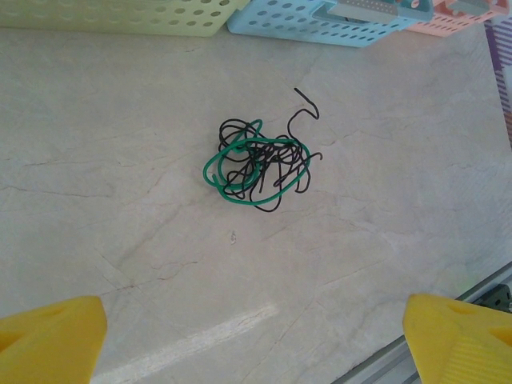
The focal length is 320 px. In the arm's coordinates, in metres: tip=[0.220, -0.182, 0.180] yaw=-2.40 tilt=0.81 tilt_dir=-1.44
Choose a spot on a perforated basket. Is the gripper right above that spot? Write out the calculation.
Perforated basket: at (186, 18)
Spot straight below the gripper: (138, 275)
Gap right in the picture ≈ 0.015 m
Gap up in the picture ≈ 0.192 m
Picture right, in the arm's axes = (cos(yaw), sin(yaw)) = (cos(-2.40), sin(-2.40)) = (-0.737, -0.675)
Picture up, in the arm's axes = (-sin(yaw), cos(yaw)) = (0.675, -0.737)
Move = gap right × picture right + gap up × picture up = 0.015 × (-0.737, -0.675) + 0.192 × (0.675, -0.737) = (0.119, -0.152) m
Target = tip + move = (0.220, -0.182) + (0.119, -0.152) = (0.339, -0.334) m
Length of the move = √(0.119² + (-0.152)²) = 0.193 m
Lined up (within 0.02 m)? 0.193 ≥ 0.02, so no
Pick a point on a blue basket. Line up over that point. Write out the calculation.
Blue basket: at (354, 23)
Spot straight below the gripper: (138, 275)
Gap right in the picture ≈ 0.174 m
Gap up in the picture ≈ 0.233 m
Picture right, in the arm's axes = (cos(yaw), sin(yaw)) = (cos(-2.40), sin(-2.40)) = (-0.737, -0.675)
Picture up, in the arm's axes = (-sin(yaw), cos(yaw)) = (0.675, -0.737)
Move = gap right × picture right + gap up × picture up = 0.174 × (-0.737, -0.675) + 0.233 × (0.675, -0.737) = (0.029, -0.289) m
Target = tip + move = (0.220, -0.182) + (0.029, -0.289) = (0.249, -0.471) m
Length of the move = √(0.029² + (-0.289)²) = 0.290 m
Lined up already (within 0.02 m)? 0.290 ≥ 0.02, so no
